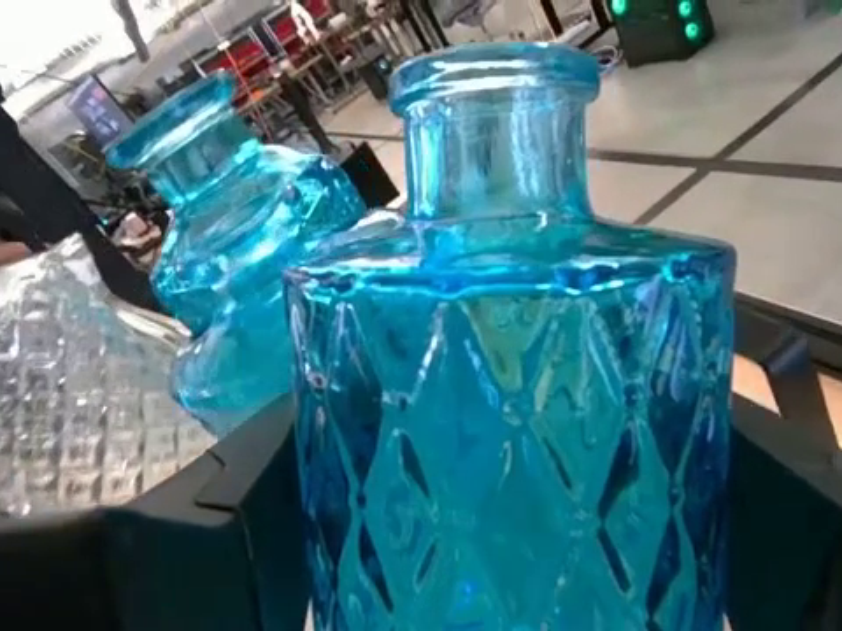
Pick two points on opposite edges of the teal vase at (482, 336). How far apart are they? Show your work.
True size ≈ 5.7 cm
Opposite edges: (293, 336), (732, 336)
Apparent size = 732 - 293 = 439 px
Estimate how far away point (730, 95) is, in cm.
250.4
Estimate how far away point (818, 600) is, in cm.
6.3
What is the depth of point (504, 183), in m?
0.078
